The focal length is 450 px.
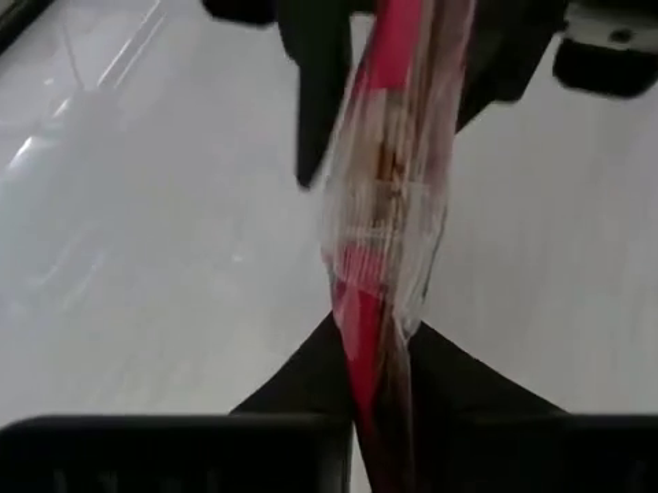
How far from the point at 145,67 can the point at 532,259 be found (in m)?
0.372

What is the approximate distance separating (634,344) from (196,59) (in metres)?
0.409

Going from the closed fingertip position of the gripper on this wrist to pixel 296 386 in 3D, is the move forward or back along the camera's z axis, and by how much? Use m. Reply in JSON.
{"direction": "back", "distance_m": 0.045}

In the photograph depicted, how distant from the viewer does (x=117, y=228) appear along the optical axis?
31.0 centimetres

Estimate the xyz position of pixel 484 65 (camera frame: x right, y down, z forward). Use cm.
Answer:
(5.2, -6.1, 14.8)

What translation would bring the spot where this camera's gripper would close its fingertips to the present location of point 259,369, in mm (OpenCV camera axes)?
(-48, 49, 138)

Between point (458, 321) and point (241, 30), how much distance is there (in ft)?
1.153

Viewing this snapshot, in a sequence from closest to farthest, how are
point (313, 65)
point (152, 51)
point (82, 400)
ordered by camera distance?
point (313, 65) → point (82, 400) → point (152, 51)

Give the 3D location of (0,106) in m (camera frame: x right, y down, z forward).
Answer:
(-0.298, -0.127, 0.397)

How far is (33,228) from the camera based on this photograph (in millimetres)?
315

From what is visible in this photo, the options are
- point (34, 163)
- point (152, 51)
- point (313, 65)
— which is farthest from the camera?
point (152, 51)

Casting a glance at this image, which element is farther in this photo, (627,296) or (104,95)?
(104,95)

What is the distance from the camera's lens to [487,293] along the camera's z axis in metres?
0.265

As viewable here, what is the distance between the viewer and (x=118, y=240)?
0.998 feet

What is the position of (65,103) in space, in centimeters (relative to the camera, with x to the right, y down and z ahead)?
(-23.6, -12.8, 39.3)

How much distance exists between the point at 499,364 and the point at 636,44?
162mm

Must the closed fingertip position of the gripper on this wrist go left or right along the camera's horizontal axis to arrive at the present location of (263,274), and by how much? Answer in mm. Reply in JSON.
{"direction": "left", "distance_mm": 51}

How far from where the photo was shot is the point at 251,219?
1.006ft

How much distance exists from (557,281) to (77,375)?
11.29 inches

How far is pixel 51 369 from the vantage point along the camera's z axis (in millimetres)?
255

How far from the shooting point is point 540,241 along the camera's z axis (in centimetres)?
28.2

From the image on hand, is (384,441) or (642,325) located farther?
(642,325)

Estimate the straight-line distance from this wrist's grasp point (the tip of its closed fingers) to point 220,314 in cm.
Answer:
17.7

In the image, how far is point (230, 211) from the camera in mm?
312

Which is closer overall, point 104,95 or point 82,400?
point 82,400

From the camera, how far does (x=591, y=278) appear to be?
0.265 m
